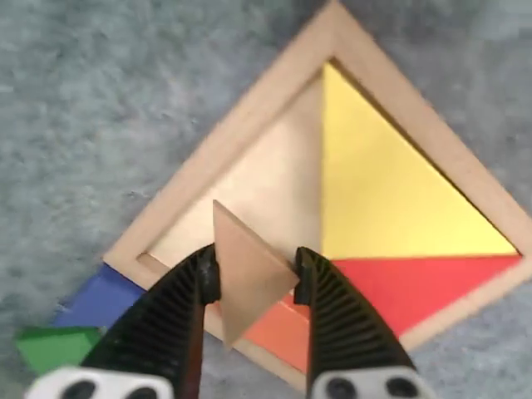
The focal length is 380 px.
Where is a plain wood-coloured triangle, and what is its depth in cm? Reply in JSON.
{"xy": [245, 283], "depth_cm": 12.3}
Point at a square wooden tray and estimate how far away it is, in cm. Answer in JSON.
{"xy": [242, 125], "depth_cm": 12.3}
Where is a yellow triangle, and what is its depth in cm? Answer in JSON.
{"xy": [391, 184], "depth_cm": 13.3}
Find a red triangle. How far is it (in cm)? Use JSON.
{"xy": [416, 287], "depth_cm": 15.7}
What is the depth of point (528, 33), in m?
0.116
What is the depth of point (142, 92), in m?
0.125
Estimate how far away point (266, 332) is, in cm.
17.0
